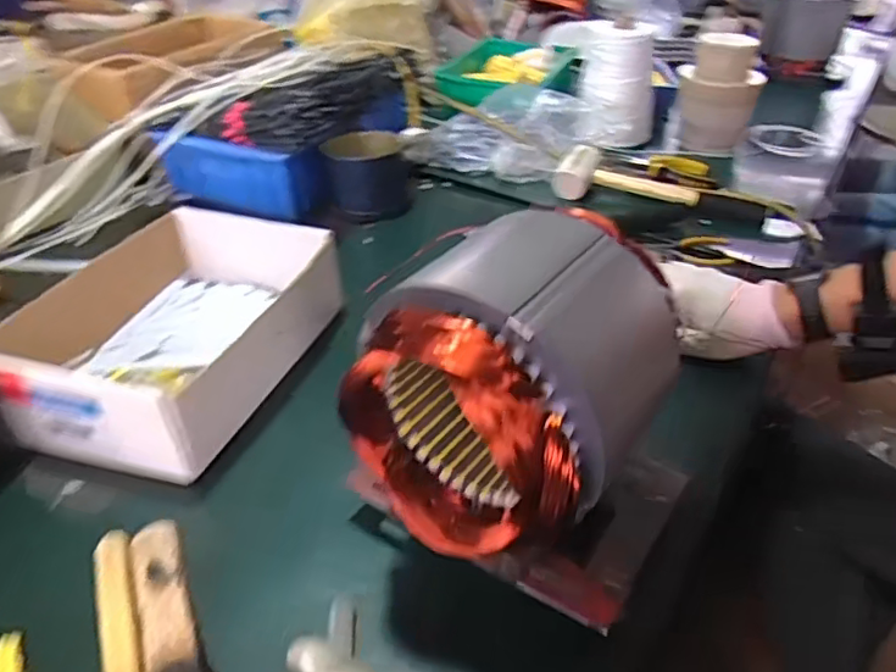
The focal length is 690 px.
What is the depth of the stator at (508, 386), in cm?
39.0
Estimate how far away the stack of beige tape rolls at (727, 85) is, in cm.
98.7
